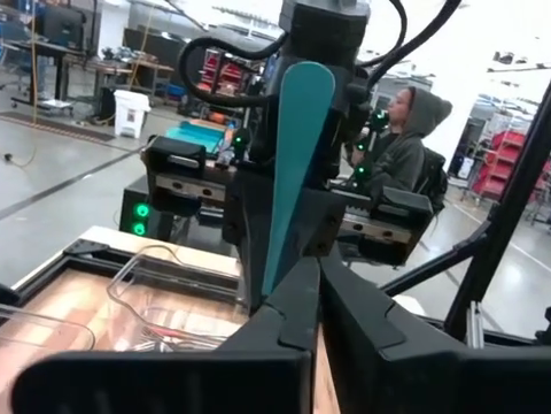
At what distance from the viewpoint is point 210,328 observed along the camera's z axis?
0.60 meters

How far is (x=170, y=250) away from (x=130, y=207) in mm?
1526

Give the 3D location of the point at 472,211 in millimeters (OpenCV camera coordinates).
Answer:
(2704, 55, 5002)

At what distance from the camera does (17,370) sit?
1.454ft

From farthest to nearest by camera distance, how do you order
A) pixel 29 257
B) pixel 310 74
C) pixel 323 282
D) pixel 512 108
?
1. pixel 512 108
2. pixel 29 257
3. pixel 310 74
4. pixel 323 282

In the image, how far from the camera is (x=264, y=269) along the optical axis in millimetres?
196

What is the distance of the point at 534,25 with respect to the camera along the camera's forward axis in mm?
4331

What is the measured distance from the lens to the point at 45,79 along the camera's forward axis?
521.2 centimetres

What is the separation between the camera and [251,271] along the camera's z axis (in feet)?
0.65

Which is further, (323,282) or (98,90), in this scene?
(98,90)

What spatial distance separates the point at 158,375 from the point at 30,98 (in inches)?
251.77

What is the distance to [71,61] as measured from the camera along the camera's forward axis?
5.07 m

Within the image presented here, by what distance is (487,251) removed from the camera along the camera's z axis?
642mm

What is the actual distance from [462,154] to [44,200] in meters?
4.99

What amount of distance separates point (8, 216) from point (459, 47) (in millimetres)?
5069

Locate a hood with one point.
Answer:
[404,137]

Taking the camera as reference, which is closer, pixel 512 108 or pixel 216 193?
pixel 216 193

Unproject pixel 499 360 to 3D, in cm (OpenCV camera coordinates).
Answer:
(2.1, 1.5, 3.4)
